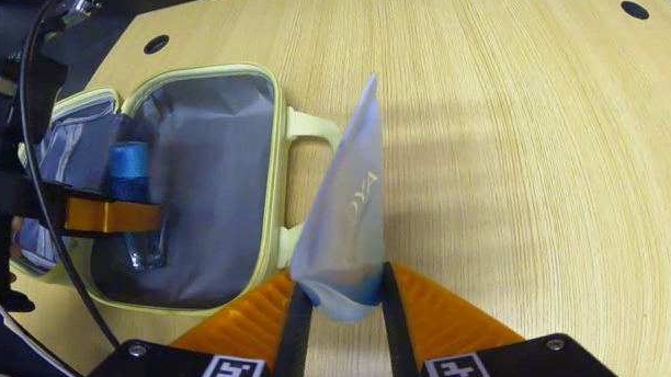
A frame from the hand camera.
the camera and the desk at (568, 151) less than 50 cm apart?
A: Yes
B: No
A

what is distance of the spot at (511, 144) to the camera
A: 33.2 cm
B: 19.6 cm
A

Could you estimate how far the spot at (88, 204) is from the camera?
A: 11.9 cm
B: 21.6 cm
B

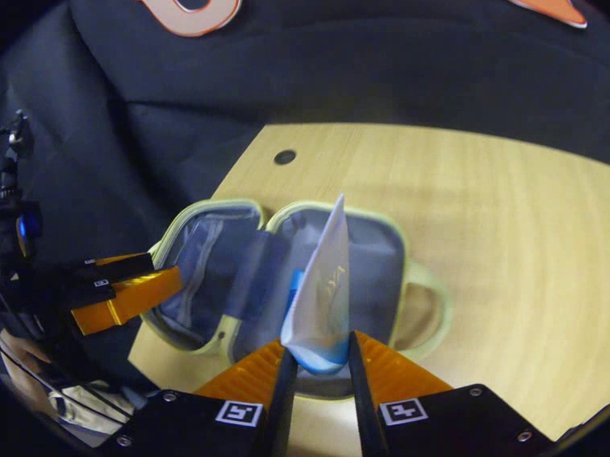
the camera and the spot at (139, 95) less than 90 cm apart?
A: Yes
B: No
A

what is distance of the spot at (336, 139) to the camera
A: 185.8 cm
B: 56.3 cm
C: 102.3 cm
B

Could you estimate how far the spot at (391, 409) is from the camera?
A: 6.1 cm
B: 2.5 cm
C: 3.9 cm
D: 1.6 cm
A

